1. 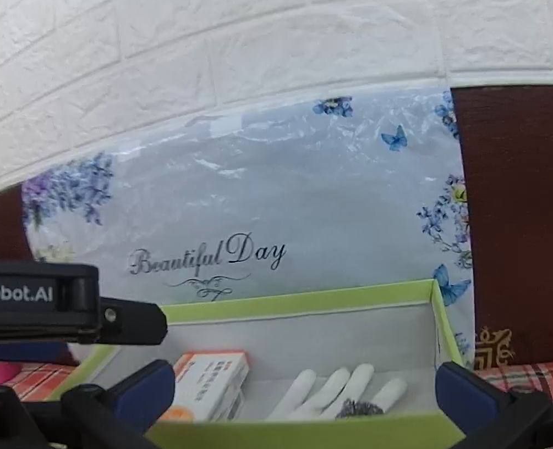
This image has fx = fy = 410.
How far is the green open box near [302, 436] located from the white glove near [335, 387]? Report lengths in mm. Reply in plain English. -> Roughly 145 mm in a straight line.
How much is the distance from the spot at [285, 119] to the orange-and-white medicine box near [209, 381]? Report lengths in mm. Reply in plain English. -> 226 mm
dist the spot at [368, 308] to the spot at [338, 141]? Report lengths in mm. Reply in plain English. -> roughly 138 mm
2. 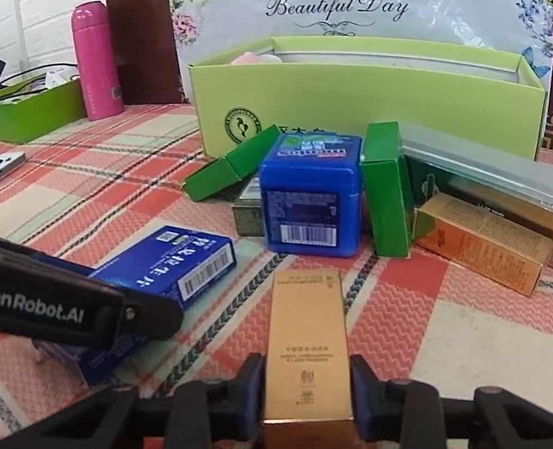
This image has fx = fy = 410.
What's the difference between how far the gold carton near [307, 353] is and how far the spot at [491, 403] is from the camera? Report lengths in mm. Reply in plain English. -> Close to 53 mm.
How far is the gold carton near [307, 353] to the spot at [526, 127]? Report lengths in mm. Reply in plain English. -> roughly 216 mm
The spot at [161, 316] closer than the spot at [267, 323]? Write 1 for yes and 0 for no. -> 1
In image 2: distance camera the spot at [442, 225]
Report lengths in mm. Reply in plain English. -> Roughly 219 mm from the viewpoint.
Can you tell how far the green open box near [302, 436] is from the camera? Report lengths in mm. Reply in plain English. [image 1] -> Estimated at 189 mm.
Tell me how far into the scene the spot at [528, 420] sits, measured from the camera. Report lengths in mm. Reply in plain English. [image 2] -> Around 68 mm.
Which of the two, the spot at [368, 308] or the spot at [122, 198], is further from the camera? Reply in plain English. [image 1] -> The spot at [122, 198] is more distant.
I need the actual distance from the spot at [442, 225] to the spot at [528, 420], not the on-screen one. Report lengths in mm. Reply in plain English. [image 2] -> 161 mm or so.
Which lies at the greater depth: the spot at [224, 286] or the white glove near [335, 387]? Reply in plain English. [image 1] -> The spot at [224, 286] lies farther out.
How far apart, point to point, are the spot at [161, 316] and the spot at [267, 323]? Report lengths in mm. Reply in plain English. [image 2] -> Best guess: 57 mm.
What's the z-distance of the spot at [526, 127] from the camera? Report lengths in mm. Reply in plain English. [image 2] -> Somewhere near 231 mm.
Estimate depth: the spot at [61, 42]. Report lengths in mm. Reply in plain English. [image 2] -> It's 707 mm away.
